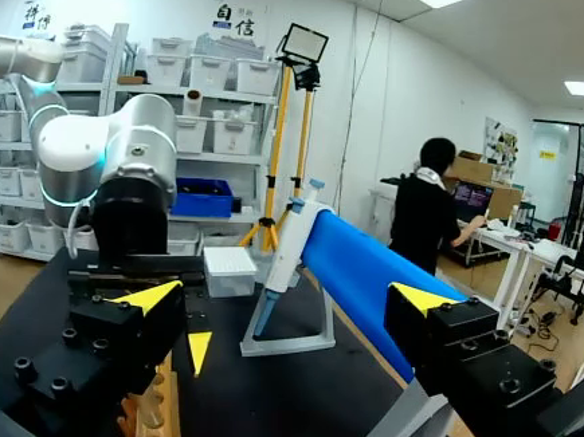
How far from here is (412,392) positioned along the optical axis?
14.0 cm

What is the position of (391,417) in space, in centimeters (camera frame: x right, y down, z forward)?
(6.5, 13.4, 14.5)

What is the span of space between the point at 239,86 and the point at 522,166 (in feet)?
16.95

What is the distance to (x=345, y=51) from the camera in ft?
7.71

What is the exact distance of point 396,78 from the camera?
8.578ft

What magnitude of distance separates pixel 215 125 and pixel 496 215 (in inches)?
117.93

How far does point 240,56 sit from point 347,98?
1.07m

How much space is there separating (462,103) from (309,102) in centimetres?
245.1

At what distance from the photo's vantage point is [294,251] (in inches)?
13.22

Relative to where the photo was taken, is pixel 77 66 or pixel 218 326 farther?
pixel 77 66

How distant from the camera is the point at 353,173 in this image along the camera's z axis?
2.74m

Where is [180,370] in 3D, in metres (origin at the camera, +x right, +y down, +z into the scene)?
(-0.166, 0.237, 0.364)

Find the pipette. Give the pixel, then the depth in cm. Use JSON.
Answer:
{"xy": [286, 241], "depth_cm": 33.4}

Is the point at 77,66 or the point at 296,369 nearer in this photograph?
the point at 296,369

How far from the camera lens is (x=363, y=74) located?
8.150 ft

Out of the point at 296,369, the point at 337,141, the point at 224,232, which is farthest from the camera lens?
the point at 337,141

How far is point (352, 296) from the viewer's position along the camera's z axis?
0.780ft

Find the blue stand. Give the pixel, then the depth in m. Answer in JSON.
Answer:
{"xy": [371, 276], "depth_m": 0.224}

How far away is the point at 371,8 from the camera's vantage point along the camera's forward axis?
2.26 m
